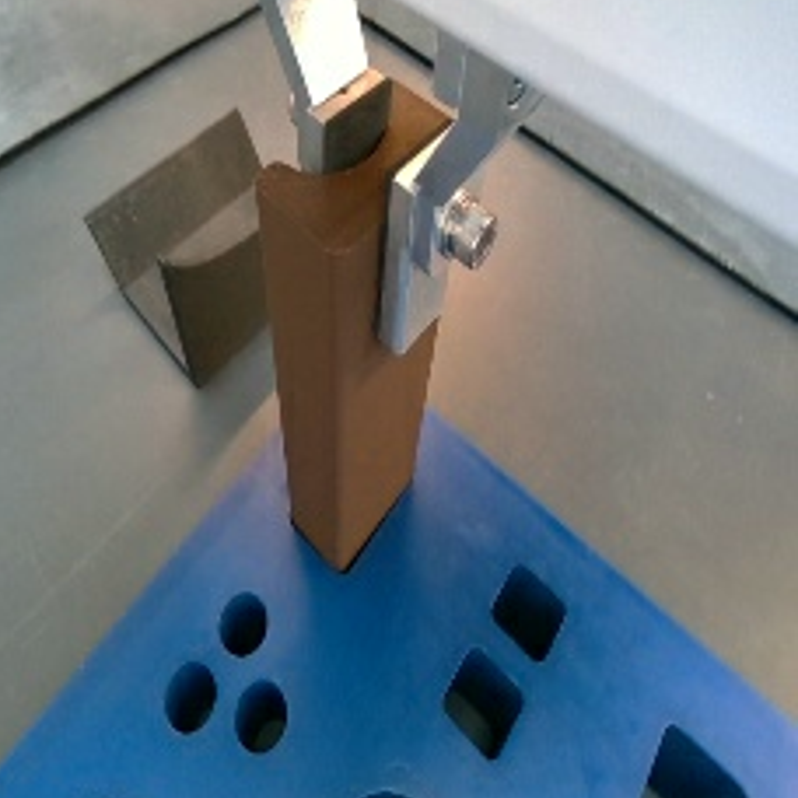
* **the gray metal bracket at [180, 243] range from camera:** 0.359 m.
